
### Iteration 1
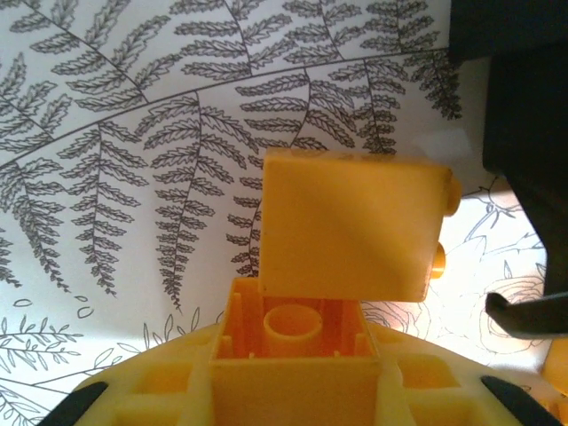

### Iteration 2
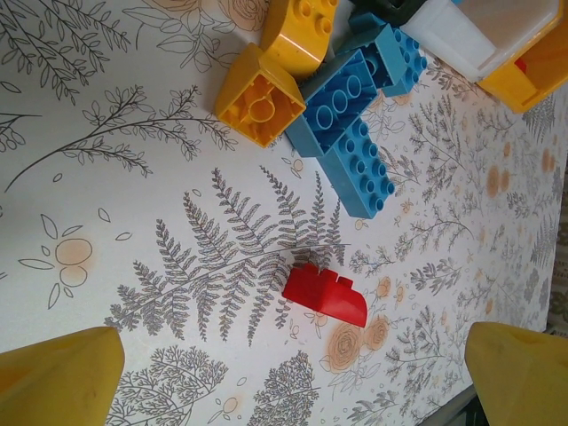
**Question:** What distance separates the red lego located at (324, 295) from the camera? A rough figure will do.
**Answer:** Approximately 19cm


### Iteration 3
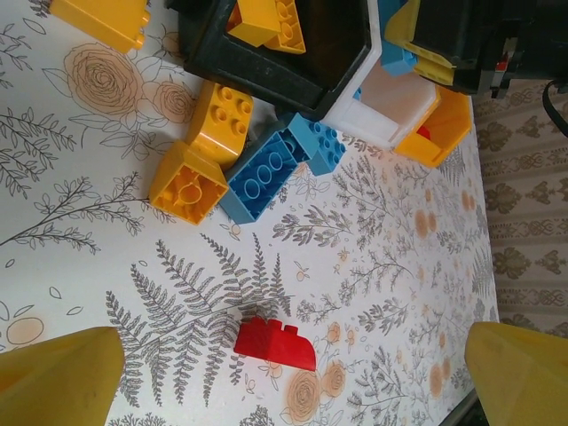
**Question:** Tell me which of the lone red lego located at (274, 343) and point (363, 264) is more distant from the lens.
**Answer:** Point (363, 264)

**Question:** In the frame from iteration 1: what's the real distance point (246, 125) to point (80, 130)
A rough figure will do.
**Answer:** Approximately 4cm

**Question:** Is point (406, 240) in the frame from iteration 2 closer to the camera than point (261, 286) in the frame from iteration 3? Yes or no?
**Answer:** No

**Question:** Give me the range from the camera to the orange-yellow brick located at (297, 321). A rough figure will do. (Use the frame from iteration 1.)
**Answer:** Approximately 8cm

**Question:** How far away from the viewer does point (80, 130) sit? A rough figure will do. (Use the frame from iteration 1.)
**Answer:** Approximately 8cm

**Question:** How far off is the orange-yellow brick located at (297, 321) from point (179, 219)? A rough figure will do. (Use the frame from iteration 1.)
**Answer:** Approximately 4cm

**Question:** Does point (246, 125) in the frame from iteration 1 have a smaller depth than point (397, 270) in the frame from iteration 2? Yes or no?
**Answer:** Yes

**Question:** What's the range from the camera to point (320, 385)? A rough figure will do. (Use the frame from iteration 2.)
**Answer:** Approximately 24cm

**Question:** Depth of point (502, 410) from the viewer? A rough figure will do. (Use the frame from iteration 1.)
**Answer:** Approximately 5cm

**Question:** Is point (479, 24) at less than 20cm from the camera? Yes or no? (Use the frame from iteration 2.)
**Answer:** No

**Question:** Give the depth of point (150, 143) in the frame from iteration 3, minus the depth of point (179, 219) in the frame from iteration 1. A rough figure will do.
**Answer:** 11cm

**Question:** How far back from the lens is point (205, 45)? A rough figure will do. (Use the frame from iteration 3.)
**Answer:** Approximately 19cm

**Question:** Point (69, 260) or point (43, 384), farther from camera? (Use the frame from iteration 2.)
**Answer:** Point (69, 260)

